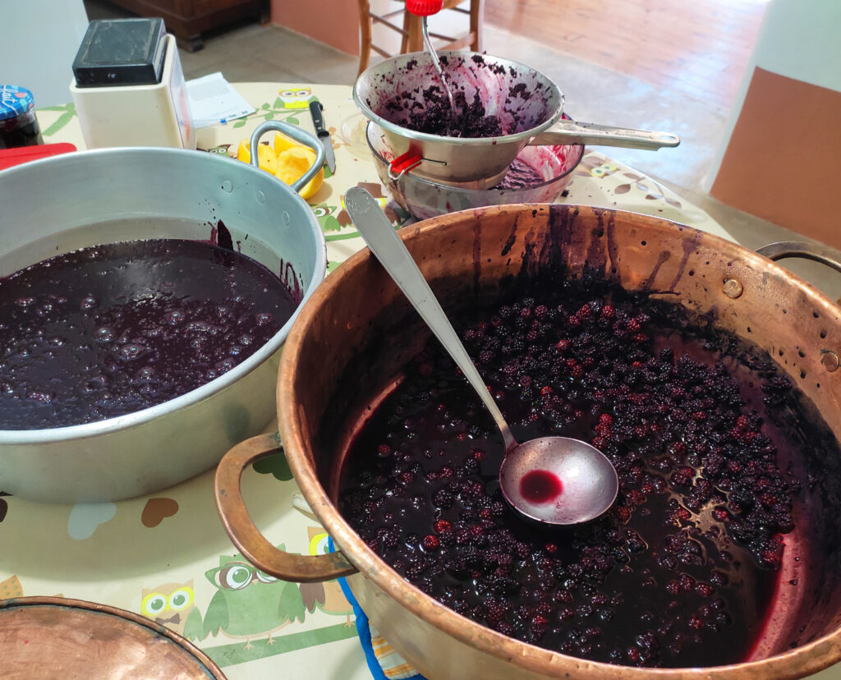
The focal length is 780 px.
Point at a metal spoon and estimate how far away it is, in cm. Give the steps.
Pixel: (524, 464)
Opposite edges: (345, 194), (587, 520)
Size in pixels = √((587 − 345)² + (520 − 194)²) = 406 px
Physical size ≈ 30.6 cm
Depth = focal length × physical size ÷ size in pixels = 780 × 30.6 ÷ 406 = 58.8 cm
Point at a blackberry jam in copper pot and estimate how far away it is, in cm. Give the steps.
Pixel: (659, 448)
Opposite edges: (352, 448), (797, 502)
Size in pixels = √((797 − 352)² + (502 − 448)²) = 448 px
Physical size ≈ 34.2 cm
Depth = focal length × physical size ÷ size in pixels = 780 × 34.2 ÷ 448 = 59.5 cm
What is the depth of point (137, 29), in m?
0.815
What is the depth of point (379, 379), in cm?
65.0
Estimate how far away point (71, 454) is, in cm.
50.7
